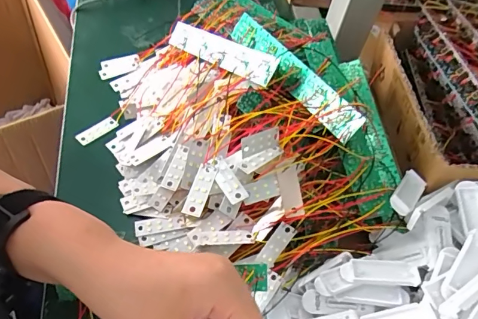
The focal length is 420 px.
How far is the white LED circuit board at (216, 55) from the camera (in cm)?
42.9
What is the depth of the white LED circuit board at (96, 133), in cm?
45.3
